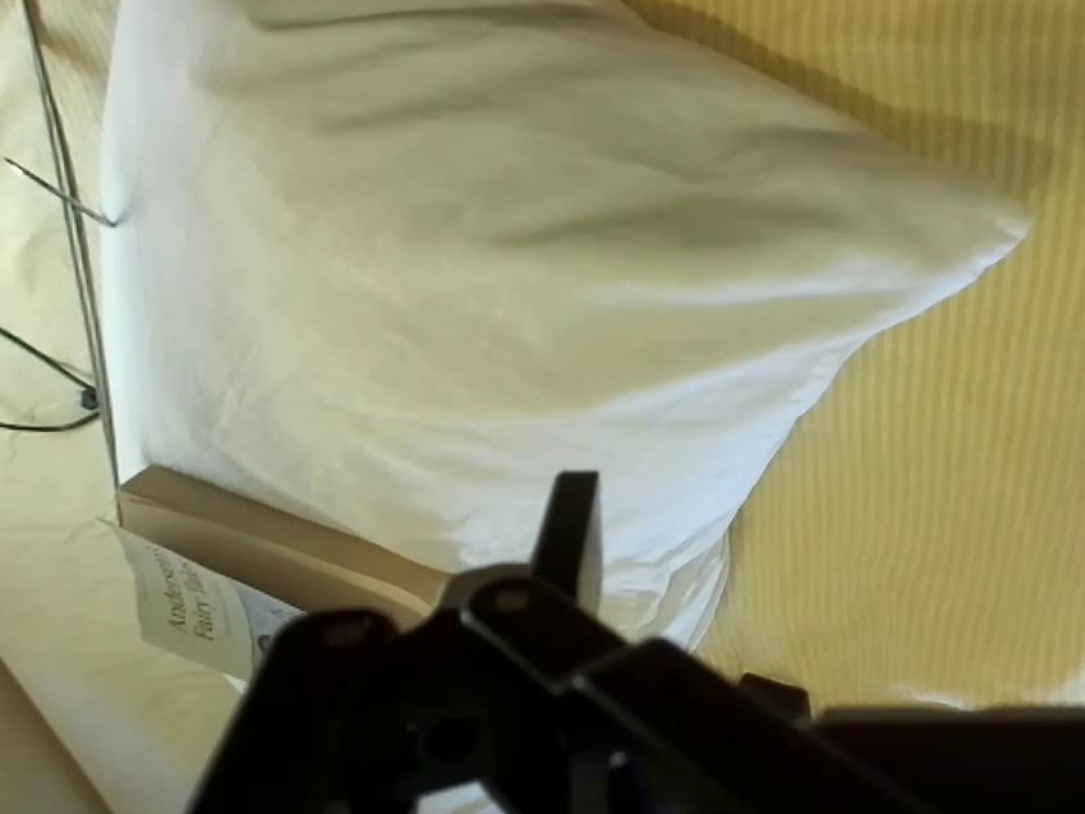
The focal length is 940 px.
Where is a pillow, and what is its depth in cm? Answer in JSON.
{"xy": [432, 239], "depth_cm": 38.2}
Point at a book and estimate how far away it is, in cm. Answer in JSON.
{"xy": [280, 547], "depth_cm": 47.4}
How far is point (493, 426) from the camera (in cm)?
40.8
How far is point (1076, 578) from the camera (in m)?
0.51
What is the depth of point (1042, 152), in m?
0.42
